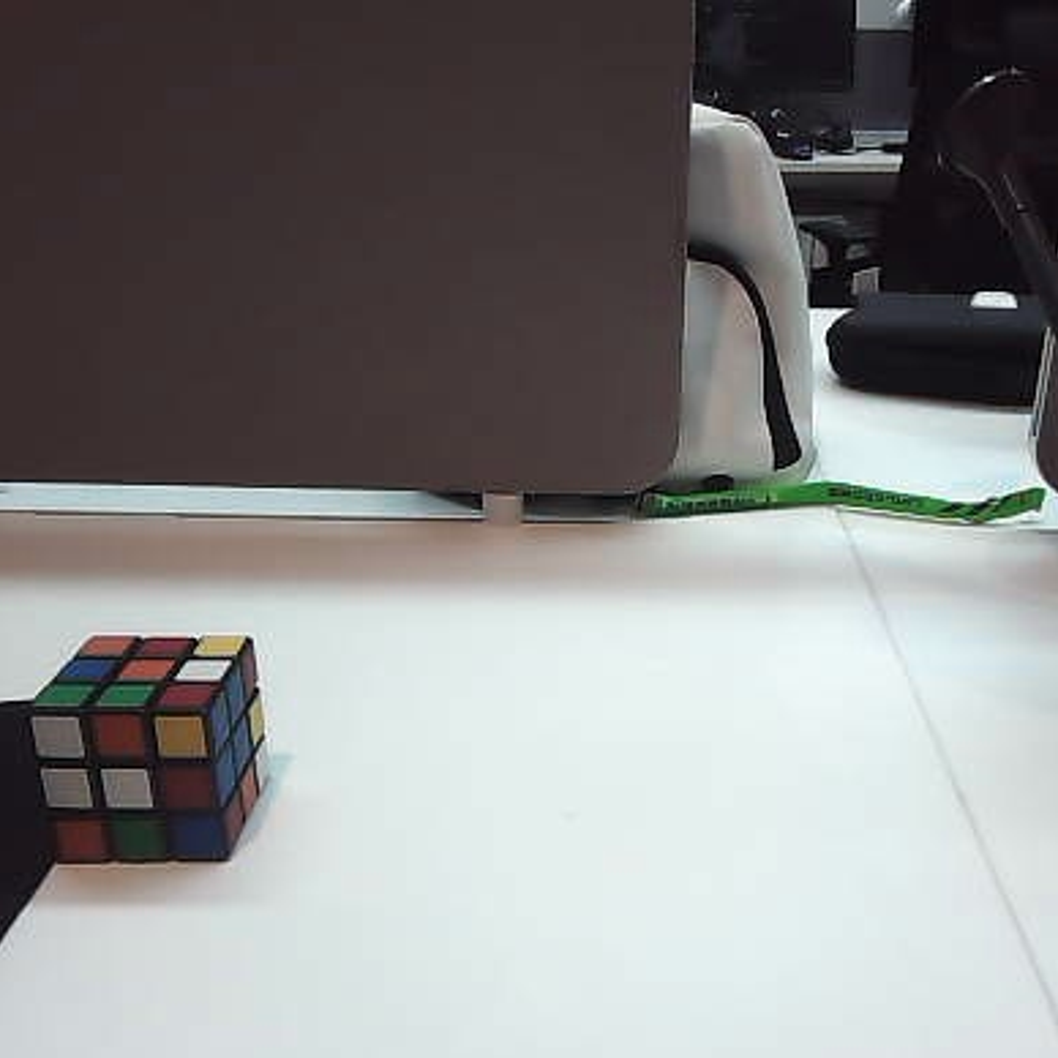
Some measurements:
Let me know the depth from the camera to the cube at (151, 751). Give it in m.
0.396 m or so.

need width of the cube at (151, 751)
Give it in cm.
7.7 cm or so.

